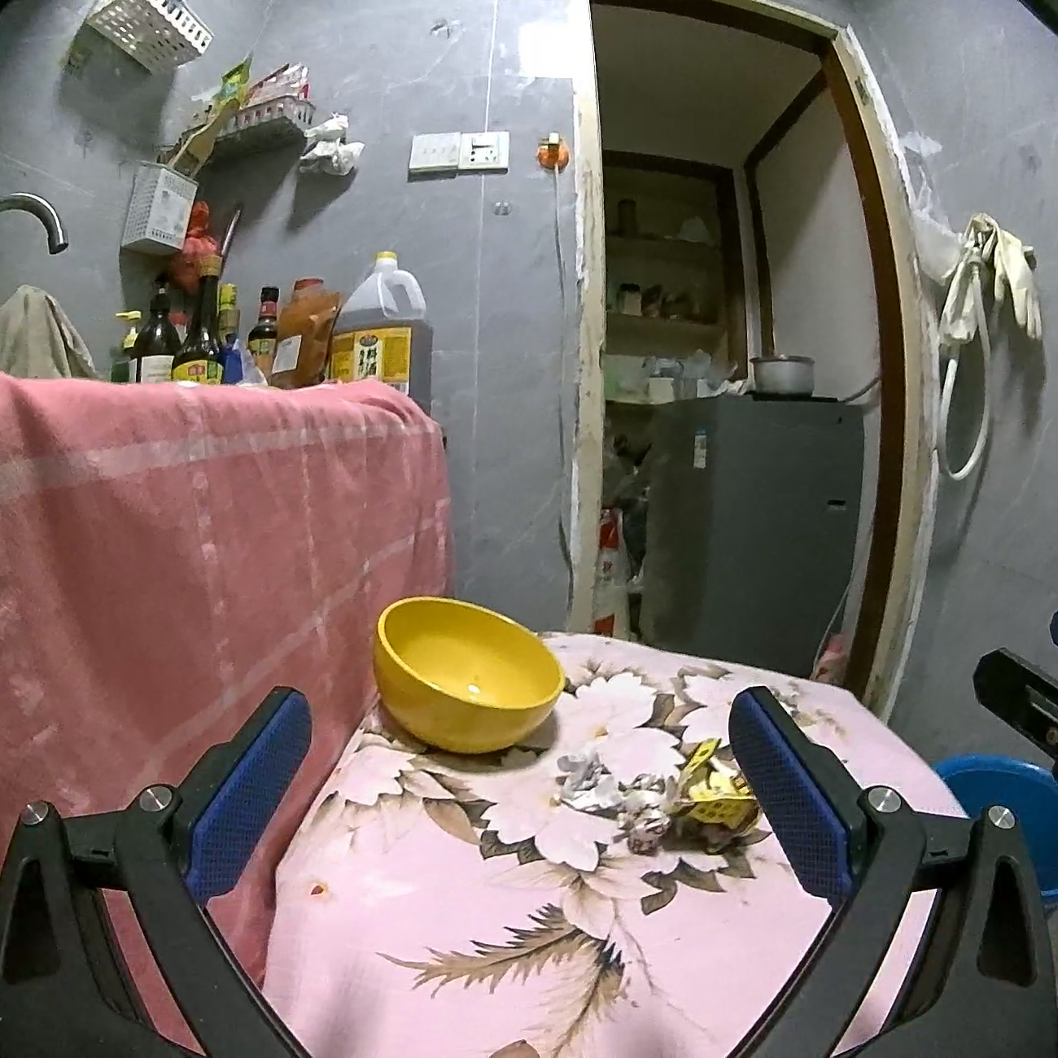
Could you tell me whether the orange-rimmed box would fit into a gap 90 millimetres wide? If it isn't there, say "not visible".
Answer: not visible
Locate the yellow bowl and estimate the distance from the camera (millimeters). If it isn't there, say "not visible".
Answer: (468, 674), 404 millimetres
